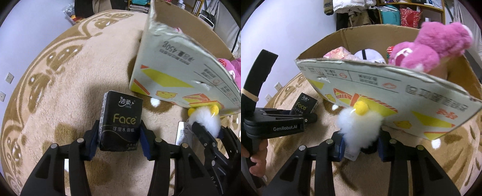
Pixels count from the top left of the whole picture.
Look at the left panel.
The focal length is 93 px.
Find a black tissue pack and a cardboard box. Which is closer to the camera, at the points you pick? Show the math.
Black tissue pack: at (120, 122), depth ≈ 9.2 cm
Cardboard box: at (173, 72), depth ≈ 6.6 cm
Compare the depths: 6.6 < 9.2
Closer: cardboard box
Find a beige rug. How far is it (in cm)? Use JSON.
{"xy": [67, 90], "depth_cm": 13.9}
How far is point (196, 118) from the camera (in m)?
0.092
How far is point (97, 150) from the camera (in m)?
0.112
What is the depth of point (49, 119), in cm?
12.0
